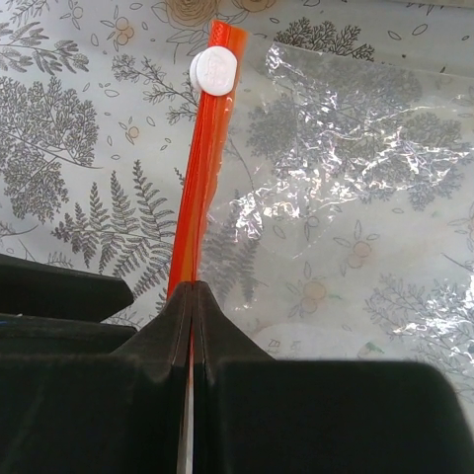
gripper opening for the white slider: 0.016 m.
